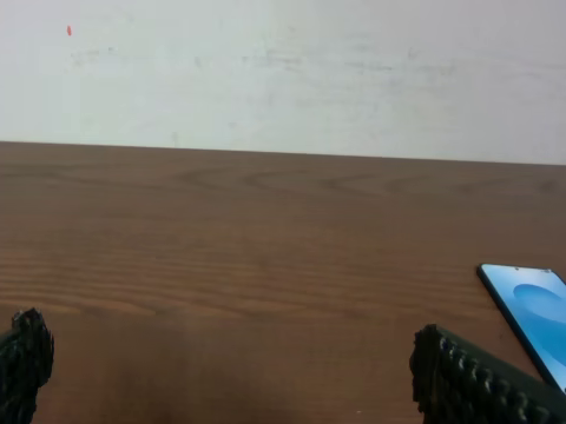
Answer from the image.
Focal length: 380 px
<question>Is the phone still farther away than 9 cm along the line the tool tip is pointing?</question>
<answer>Yes</answer>
<question>Gripper needs to go left or right to reach the phone? Reply in plain English.</question>
<answer>Going by the photo, right.</answer>
